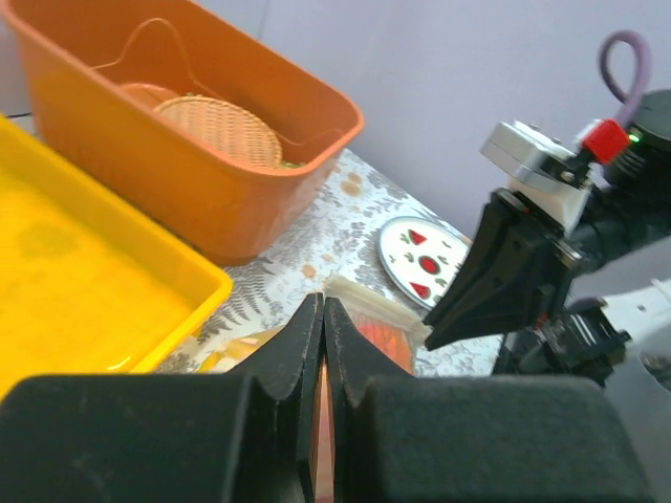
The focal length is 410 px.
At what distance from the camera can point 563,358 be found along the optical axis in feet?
1.619

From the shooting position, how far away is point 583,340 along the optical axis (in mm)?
478

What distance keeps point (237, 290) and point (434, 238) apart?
14.87 inches

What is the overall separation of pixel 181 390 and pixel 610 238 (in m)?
0.334

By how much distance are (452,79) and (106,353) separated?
67.9cm

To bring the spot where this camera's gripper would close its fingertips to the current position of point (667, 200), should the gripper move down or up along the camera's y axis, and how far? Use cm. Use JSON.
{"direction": "up", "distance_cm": 5.5}

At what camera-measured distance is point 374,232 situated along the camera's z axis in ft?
2.231

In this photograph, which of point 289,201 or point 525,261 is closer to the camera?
point 525,261

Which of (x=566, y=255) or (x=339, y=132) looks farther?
(x=339, y=132)

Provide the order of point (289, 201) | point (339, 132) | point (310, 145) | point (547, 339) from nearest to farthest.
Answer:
1. point (289, 201)
2. point (547, 339)
3. point (339, 132)
4. point (310, 145)

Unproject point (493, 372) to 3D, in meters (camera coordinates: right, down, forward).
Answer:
(0.231, 0.163, 0.569)

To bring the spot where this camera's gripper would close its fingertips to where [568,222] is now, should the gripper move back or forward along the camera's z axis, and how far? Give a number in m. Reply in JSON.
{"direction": "forward", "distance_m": 0.114}

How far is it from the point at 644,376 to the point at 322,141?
678 millimetres

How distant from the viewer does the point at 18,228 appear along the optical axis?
0.432 metres

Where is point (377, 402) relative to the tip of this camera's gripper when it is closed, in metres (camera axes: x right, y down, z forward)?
(0.005, -0.006, -0.116)

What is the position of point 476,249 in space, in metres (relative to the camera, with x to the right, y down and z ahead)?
(0.112, -0.004, 0.309)

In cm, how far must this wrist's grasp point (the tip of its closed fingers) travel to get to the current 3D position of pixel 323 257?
44.2

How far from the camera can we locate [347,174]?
770 millimetres

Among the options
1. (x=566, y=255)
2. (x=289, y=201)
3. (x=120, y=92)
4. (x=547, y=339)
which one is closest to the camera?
(x=566, y=255)

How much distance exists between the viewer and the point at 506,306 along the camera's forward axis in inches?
12.05

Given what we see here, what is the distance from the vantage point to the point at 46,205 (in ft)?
1.525

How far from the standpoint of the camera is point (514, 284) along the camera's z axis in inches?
11.27

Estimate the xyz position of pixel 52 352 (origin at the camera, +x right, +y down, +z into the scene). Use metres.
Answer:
(-0.247, 0.088, 0.366)

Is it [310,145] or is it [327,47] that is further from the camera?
[327,47]

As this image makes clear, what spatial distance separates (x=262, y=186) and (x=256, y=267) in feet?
0.518

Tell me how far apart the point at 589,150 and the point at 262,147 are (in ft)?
1.469

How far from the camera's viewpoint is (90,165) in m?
0.482
